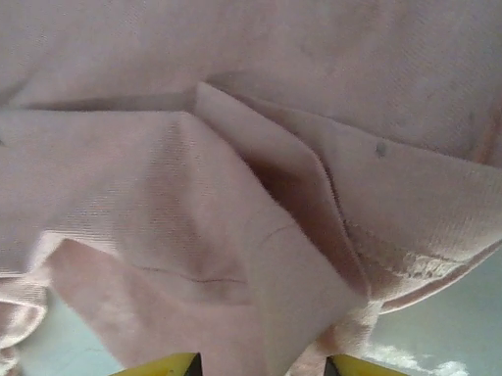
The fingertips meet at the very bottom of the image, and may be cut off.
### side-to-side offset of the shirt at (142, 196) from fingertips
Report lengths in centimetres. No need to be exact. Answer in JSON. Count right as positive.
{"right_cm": -3}

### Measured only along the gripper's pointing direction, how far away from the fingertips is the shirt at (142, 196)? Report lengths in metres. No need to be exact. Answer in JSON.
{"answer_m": 0.03}

